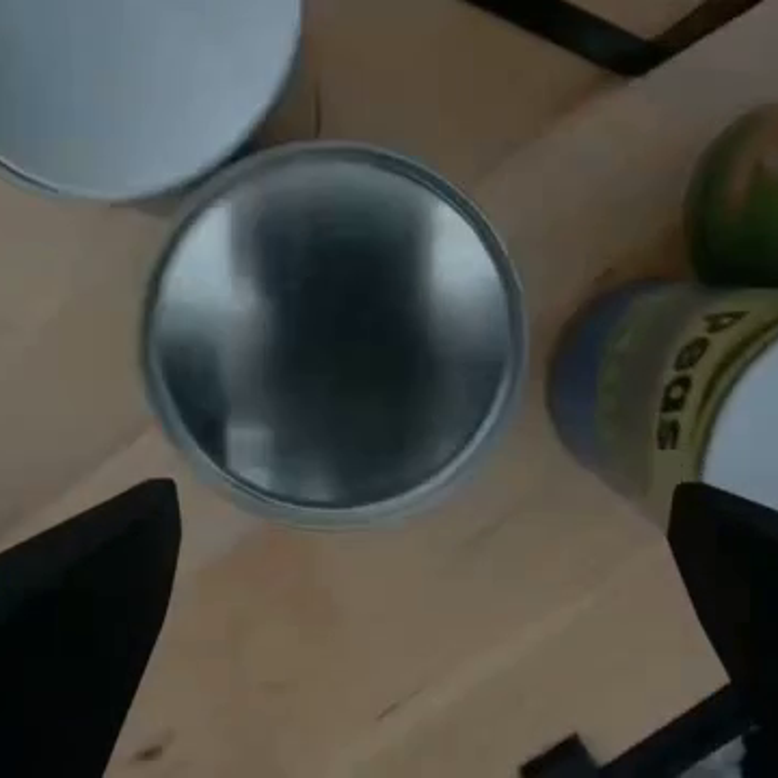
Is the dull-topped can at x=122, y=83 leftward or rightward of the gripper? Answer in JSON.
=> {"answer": "left"}
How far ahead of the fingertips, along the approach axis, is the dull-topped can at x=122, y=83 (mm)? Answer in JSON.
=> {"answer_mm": 24}
